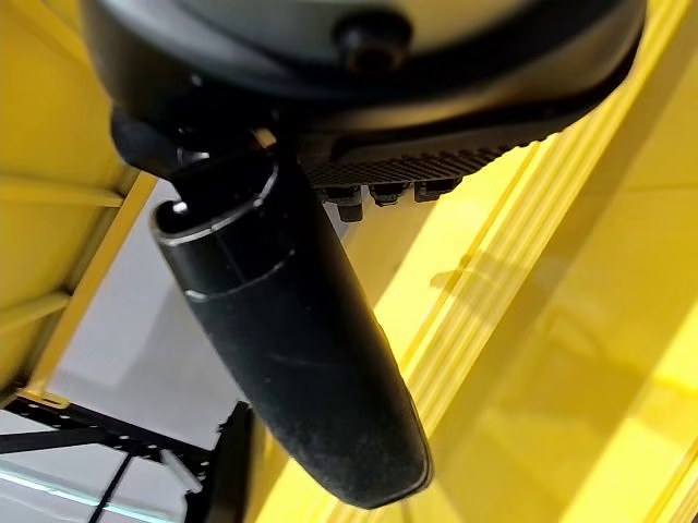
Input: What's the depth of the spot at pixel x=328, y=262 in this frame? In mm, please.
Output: Maybe 62 mm.
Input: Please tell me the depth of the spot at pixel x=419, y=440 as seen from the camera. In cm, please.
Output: Estimated at 8.0 cm.
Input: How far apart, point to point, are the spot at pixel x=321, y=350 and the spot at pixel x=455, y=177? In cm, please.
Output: Estimated: 5.8 cm.
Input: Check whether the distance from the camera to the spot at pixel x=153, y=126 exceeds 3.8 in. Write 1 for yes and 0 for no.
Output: 0
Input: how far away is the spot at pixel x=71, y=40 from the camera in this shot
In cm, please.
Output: About 28.8 cm from the camera.
